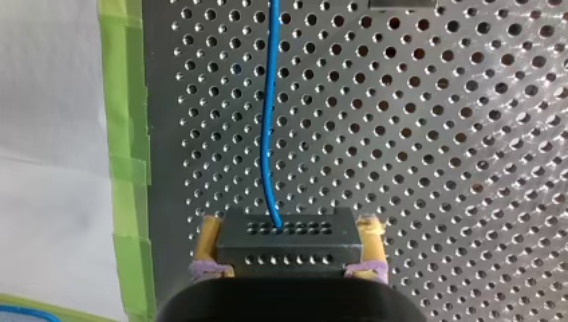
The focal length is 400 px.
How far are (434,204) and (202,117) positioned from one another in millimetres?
208

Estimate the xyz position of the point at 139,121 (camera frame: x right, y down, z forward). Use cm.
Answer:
(-13.1, -4.6, 36.4)

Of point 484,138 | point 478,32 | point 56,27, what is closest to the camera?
point 478,32

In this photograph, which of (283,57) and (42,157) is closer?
(283,57)

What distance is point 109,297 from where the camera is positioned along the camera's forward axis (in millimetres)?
470

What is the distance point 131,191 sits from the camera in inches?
15.64

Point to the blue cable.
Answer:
(268, 121)

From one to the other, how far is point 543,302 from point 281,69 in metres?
0.296

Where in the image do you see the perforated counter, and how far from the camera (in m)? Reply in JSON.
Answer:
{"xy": [434, 134], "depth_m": 0.314}

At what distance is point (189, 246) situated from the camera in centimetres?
40.8

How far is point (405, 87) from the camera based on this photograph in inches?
11.92

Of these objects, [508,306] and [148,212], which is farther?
[148,212]

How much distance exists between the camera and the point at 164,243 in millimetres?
414

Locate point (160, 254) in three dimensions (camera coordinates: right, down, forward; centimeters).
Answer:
(-13.1, 8.5, 42.2)

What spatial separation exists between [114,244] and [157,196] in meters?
0.087

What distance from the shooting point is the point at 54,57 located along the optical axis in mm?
364

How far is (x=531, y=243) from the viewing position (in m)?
0.328

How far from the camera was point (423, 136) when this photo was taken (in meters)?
0.313

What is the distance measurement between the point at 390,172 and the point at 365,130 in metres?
0.041

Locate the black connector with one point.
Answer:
(288, 248)
